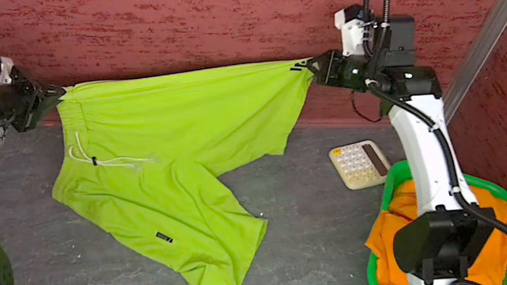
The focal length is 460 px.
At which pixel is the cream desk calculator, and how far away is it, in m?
(360, 165), 1.139 m
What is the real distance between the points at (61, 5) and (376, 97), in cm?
69.8
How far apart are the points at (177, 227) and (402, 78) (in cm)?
53.7
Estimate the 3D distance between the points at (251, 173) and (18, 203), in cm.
56.5
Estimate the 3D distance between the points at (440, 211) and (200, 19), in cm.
65.5
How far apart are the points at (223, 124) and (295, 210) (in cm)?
27.7
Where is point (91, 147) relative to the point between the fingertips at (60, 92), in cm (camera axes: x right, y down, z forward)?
2.9, 9.9, 13.1
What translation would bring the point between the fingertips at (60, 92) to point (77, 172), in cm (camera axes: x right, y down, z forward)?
-1.2, 15.4, 16.6
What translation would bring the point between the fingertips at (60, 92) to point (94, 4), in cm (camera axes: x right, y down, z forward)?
3.5, -21.5, 13.1
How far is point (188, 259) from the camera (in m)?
0.97
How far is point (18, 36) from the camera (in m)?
1.08
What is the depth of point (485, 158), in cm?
109.0
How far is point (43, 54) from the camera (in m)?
1.12
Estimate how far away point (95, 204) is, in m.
1.03
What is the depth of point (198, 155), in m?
1.04
